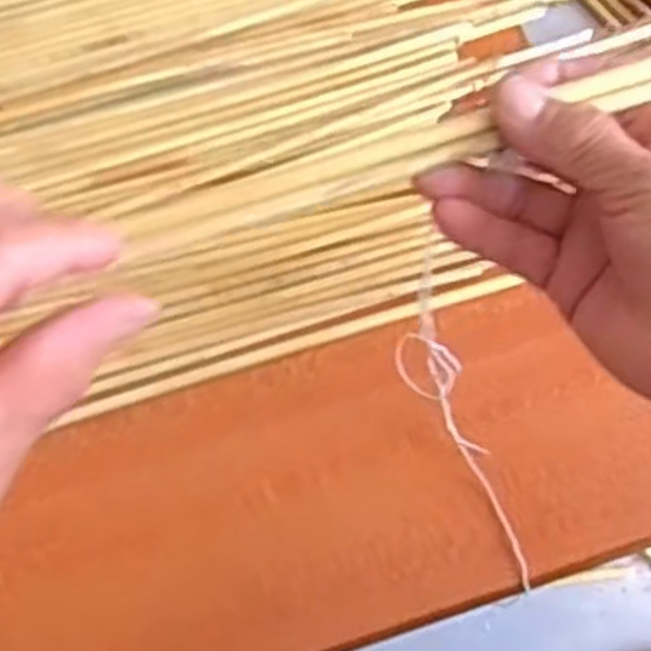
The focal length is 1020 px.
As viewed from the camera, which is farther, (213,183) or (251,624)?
(213,183)

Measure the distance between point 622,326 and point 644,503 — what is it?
0.724 feet

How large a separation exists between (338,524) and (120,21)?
0.344 m

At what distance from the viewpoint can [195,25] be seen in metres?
0.641

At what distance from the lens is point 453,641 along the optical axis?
28.14 inches

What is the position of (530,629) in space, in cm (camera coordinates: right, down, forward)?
(14.3, 21.1, 71.3)

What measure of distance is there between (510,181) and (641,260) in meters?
0.066

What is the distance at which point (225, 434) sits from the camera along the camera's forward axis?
54.1 cm

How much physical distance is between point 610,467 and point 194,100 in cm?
32.3

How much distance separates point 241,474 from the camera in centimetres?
53.2

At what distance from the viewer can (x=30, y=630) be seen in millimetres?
511

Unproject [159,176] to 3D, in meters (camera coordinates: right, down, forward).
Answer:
(-0.096, -0.087, 0.602)

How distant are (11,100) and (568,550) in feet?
1.354

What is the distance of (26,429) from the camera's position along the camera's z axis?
0.263 meters

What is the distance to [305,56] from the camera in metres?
0.624

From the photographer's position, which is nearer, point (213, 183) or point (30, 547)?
point (30, 547)

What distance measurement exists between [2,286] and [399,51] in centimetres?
41.8

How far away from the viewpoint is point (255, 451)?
53.7cm

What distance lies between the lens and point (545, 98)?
0.324 meters

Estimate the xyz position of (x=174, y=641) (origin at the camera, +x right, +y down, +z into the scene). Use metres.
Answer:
(-0.072, 0.152, 0.510)
